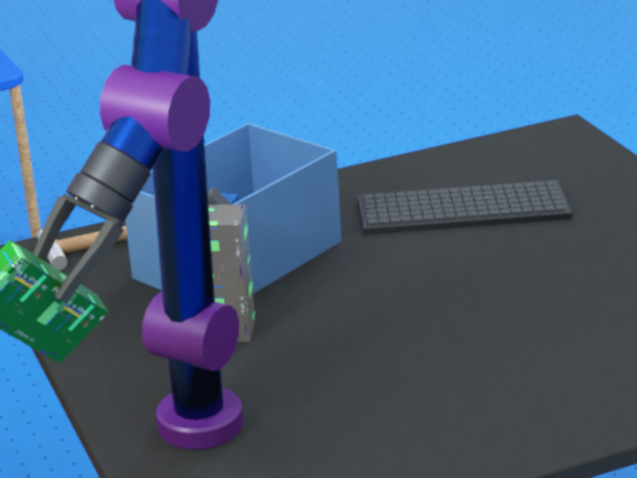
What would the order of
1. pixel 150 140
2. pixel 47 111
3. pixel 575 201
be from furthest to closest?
pixel 47 111 → pixel 575 201 → pixel 150 140

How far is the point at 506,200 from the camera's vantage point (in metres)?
2.985

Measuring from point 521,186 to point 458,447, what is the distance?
0.785 m

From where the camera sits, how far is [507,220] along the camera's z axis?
2.939 meters

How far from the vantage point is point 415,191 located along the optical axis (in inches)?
119.49

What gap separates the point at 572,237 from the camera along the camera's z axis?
9.471 feet

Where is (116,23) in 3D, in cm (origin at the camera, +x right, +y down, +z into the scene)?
(-68.5, -73.2, 584.2)

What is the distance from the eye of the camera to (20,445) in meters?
3.605

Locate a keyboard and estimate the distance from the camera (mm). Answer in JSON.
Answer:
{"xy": [463, 207], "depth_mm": 2970}

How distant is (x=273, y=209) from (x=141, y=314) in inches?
10.55

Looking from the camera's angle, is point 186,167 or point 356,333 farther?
point 356,333

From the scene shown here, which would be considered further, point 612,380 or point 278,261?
point 278,261

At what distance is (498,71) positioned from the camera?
528.0cm

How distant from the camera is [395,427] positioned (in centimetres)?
241.3

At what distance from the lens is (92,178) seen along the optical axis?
6.695ft

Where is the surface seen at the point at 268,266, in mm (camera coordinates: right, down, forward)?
(-82, 44, 2787)

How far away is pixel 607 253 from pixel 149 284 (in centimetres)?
75.5

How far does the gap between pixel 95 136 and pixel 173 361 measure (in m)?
2.720
